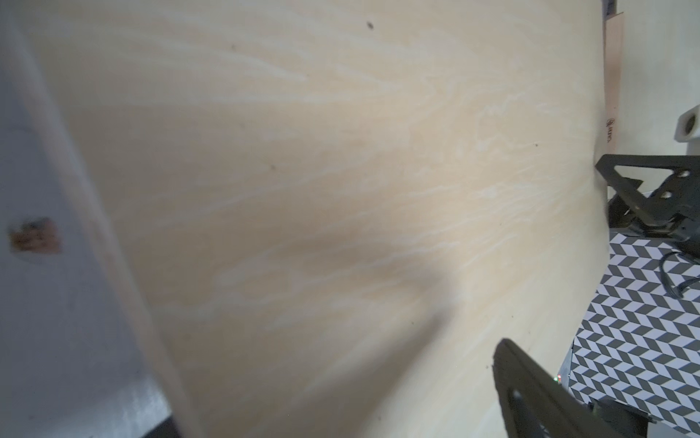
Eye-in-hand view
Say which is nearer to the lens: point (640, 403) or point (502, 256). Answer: point (502, 256)
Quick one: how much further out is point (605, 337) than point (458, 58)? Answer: 514mm
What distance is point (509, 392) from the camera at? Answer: 82mm
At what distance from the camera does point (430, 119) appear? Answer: 91mm
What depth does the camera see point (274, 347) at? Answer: 69mm
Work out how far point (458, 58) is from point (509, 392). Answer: 119mm
